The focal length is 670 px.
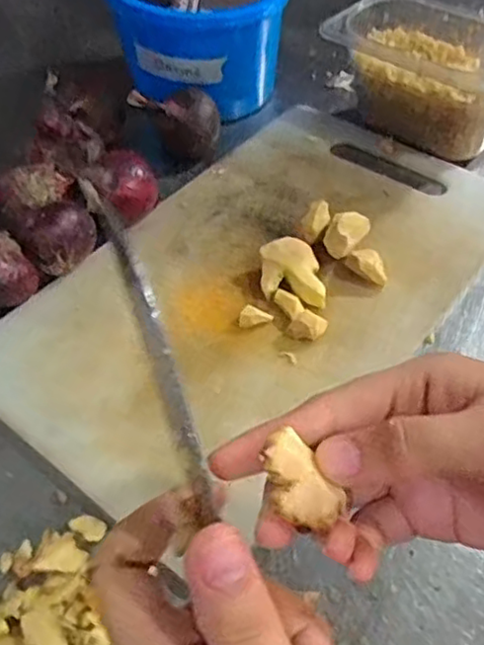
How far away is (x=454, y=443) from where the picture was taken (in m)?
0.20

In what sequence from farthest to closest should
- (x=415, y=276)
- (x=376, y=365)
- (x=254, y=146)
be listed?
(x=254, y=146), (x=415, y=276), (x=376, y=365)

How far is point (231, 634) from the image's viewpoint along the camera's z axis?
16.9 centimetres

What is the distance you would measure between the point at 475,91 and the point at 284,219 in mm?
178

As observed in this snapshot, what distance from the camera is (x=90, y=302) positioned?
509 millimetres

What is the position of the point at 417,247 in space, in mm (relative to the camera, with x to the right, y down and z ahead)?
(138, -59, 522)

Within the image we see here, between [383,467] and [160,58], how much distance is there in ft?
1.63

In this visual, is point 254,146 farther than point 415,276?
Yes

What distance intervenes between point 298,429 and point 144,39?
1.556 ft

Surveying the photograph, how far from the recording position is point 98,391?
0.45 m

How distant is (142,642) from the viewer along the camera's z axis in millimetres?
186

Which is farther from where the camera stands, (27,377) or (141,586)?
(27,377)

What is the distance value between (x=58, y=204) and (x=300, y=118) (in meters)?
0.27

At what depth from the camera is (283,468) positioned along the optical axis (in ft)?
0.69

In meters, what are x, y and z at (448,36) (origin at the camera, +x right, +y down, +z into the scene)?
(0.180, -0.249, 0.572)

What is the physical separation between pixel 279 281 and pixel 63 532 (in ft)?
0.72

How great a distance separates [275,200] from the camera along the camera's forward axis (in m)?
0.57

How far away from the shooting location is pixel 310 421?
0.23 meters

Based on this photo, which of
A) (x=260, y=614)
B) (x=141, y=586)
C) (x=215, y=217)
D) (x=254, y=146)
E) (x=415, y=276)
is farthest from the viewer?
(x=254, y=146)

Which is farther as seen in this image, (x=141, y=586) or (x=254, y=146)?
(x=254, y=146)

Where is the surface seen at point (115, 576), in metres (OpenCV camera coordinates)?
(-0.037, 0.074, 0.199)

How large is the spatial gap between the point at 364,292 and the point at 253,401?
4.86 inches

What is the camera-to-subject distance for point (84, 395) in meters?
0.45
